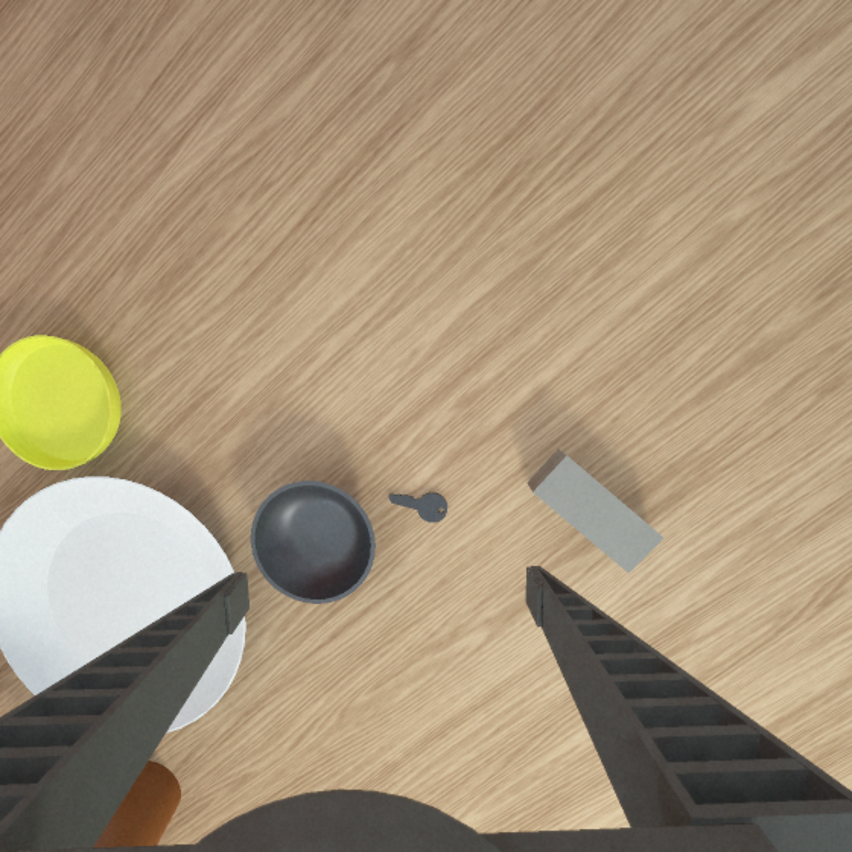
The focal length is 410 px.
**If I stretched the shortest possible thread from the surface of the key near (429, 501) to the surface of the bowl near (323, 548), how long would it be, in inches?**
0.8

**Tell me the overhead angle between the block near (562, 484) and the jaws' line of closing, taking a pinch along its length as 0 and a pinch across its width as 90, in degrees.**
40

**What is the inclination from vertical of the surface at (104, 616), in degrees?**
90

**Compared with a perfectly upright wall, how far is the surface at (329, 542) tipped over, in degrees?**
90

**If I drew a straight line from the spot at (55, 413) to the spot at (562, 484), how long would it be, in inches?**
13.9

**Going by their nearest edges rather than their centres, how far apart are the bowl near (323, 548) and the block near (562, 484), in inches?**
4.0

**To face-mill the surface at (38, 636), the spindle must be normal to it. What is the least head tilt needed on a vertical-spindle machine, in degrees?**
26

